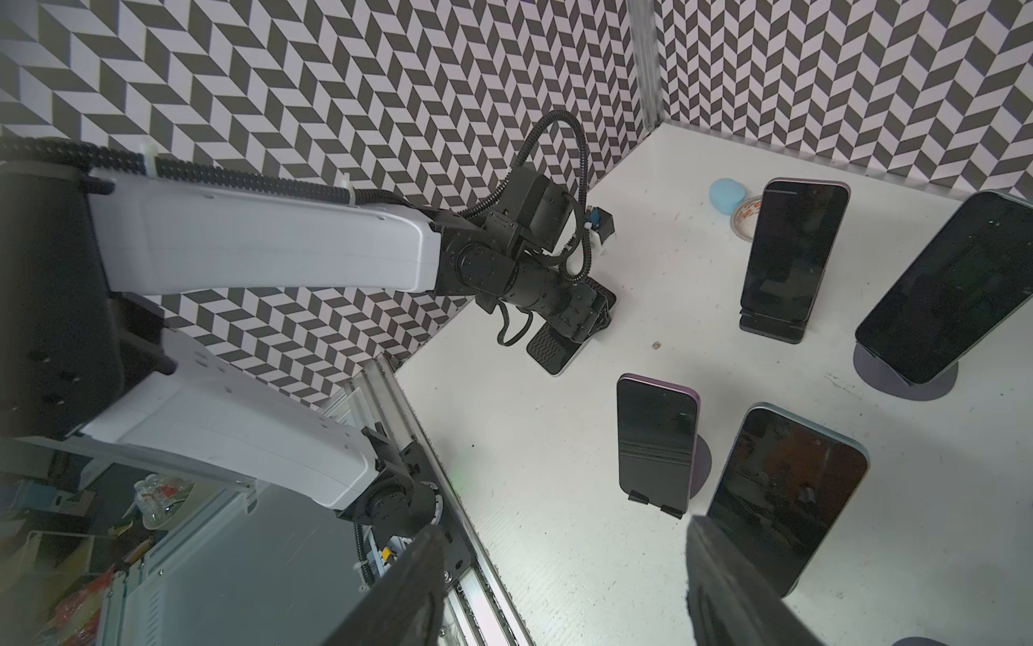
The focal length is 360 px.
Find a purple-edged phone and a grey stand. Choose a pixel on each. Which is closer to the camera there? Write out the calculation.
Purple-edged phone: at (658, 407), depth: about 30.1 cm
Grey stand: at (884, 384), depth: about 37.4 cm
Compare the depths: 30.1 < 37.4
Answer: purple-edged phone
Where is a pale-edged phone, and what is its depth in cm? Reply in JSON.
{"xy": [794, 469], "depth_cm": 23.8}
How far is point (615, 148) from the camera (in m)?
0.756
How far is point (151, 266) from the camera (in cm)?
20.3
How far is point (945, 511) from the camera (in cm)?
31.1
